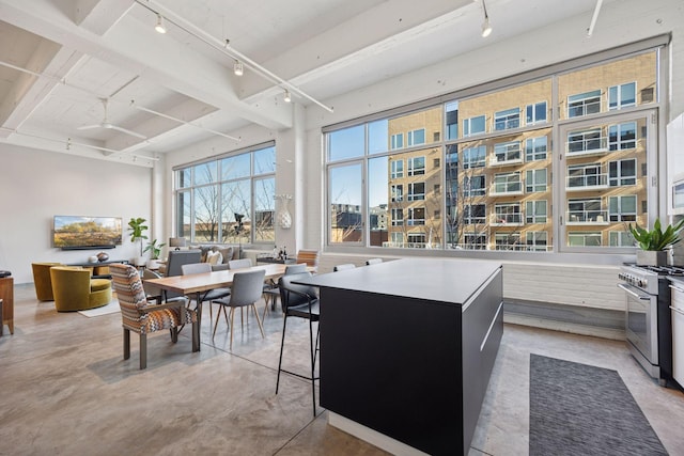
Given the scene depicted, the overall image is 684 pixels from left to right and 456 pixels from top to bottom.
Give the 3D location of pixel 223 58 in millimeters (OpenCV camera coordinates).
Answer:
(-1888, -2717, 4891)

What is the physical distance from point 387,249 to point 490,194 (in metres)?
1.92

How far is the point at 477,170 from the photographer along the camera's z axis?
4715 mm

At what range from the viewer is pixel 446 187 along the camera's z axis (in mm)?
4969

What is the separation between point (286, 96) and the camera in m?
4.63

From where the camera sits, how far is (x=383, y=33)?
3758 millimetres

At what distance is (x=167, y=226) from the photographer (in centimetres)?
1009

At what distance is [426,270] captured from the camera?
2686mm

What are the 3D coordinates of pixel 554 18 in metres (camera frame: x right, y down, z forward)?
(2.70, -2.67, 3.90)

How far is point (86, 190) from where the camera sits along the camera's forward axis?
858 centimetres

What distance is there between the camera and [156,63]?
4.19 m

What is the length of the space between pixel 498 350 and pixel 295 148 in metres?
5.05

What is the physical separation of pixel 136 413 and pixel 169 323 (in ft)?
3.41

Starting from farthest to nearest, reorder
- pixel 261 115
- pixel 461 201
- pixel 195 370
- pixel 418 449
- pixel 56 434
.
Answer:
1. pixel 261 115
2. pixel 461 201
3. pixel 195 370
4. pixel 56 434
5. pixel 418 449

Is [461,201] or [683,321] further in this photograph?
[461,201]

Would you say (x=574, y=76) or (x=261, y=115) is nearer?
(x=574, y=76)

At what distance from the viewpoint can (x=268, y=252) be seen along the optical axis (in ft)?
23.4

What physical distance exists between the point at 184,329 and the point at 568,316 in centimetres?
505

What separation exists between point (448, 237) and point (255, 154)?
5.36m

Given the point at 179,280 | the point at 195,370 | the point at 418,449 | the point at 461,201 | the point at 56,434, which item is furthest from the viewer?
the point at 461,201

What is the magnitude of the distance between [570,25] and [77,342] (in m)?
7.23

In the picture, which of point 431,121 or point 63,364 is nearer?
point 63,364

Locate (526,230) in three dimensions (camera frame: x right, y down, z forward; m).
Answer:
(2.61, 0.03, 4.33)
